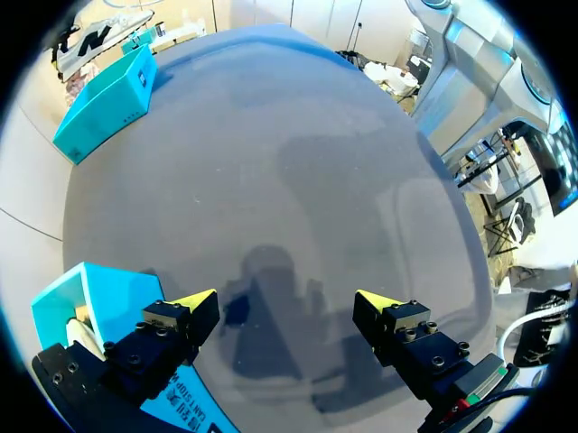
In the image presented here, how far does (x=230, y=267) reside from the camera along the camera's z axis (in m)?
0.244

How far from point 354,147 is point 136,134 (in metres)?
0.485

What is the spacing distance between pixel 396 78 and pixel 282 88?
7.241 feet

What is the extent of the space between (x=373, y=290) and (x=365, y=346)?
0.287 feet

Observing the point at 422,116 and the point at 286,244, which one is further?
the point at 422,116

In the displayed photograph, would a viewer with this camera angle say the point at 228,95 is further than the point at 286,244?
Yes

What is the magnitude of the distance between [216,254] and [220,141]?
20.1 cm

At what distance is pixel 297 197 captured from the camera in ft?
0.928

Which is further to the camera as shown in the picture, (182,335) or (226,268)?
(226,268)

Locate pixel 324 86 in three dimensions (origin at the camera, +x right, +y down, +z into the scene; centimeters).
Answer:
(9.3, -33.8, 38.7)

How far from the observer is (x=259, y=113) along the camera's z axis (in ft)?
1.103

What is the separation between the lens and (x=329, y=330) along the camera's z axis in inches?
8.88

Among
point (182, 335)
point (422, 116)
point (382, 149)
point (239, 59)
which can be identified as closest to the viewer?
point (182, 335)

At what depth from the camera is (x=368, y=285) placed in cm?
24.8

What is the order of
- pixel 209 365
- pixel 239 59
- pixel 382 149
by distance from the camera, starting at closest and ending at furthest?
pixel 209 365, pixel 382 149, pixel 239 59

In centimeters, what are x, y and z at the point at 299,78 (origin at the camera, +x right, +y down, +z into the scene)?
(3.0, -36.4, 39.0)

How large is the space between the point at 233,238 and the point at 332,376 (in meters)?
0.251

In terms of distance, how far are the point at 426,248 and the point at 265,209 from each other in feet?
0.940

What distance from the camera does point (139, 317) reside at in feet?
0.482

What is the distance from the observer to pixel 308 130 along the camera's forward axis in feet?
1.077

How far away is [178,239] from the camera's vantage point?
0.249 metres

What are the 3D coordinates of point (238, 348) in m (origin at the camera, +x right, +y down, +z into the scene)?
(-0.065, 0.172, 0.209)

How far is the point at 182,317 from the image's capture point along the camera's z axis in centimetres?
6.5
